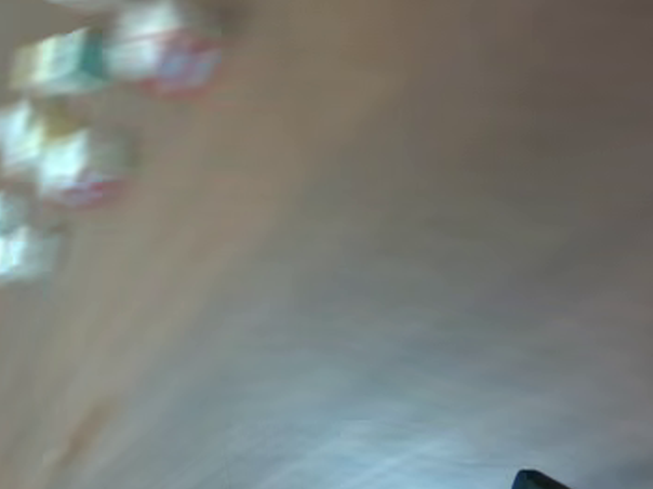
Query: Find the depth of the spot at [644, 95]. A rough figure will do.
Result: Approximately 14cm
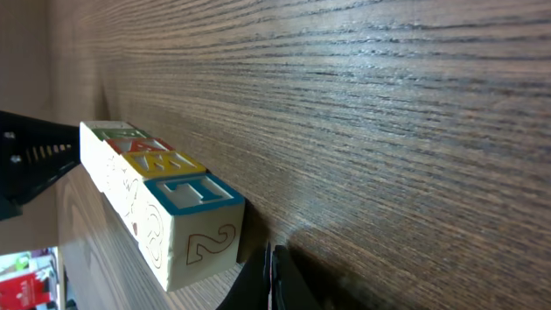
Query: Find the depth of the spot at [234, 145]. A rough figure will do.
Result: Approximately 11cm
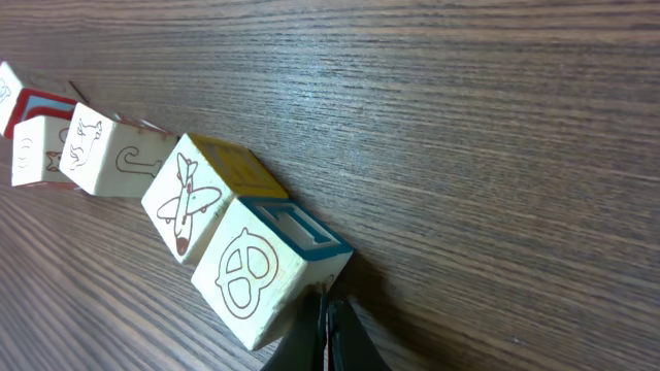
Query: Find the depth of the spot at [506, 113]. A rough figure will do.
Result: Approximately 9cm
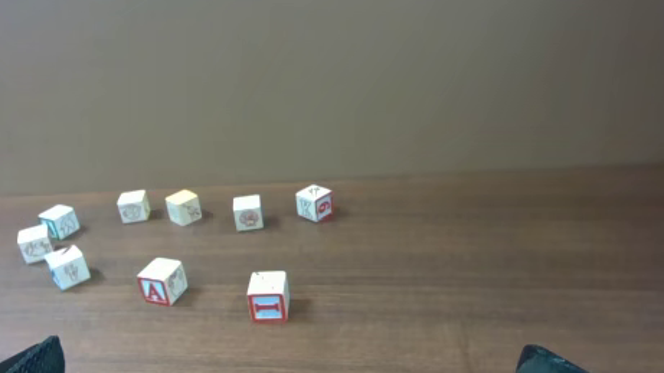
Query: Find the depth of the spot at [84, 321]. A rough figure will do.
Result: Approximately 39cm
